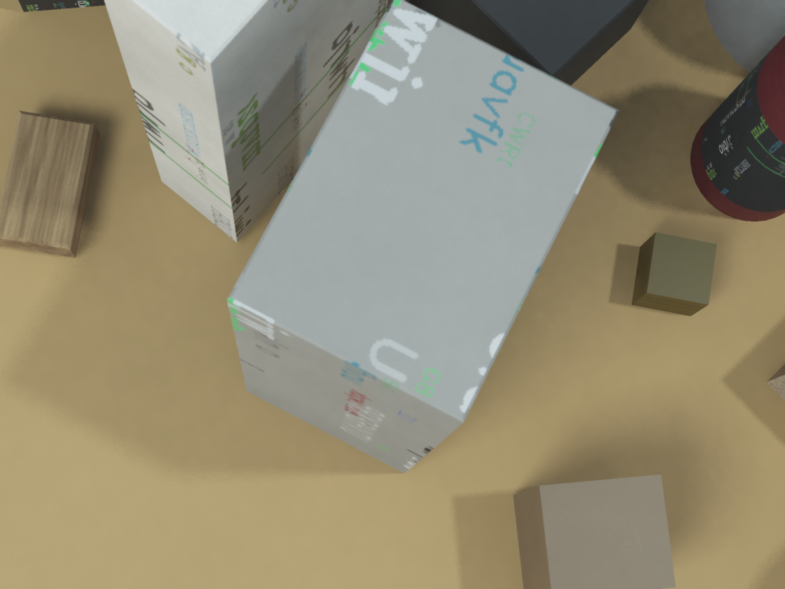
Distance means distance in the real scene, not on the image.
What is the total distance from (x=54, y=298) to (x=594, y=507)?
0.689ft

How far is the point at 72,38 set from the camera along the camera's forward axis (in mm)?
535

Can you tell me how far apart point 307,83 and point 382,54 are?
3.48 inches

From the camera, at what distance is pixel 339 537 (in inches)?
19.90

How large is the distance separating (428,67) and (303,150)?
0.158m

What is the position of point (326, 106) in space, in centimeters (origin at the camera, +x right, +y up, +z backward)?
(-2.3, 6.6, -49.1)

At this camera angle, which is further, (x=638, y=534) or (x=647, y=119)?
(x=647, y=119)

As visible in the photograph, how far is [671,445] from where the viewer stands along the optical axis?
0.521 meters

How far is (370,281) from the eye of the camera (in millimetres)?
345

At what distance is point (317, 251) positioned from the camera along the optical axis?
0.346 metres

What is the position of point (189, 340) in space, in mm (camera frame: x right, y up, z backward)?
(-75, -17, -515)

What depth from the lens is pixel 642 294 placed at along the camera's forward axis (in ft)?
1.686

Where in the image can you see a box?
(412, 236)

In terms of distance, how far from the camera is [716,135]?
51.0 cm

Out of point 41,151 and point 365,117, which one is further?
point 41,151

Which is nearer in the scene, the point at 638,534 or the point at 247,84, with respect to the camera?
the point at 247,84

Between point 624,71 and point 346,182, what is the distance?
0.760 feet

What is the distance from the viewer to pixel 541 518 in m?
0.460
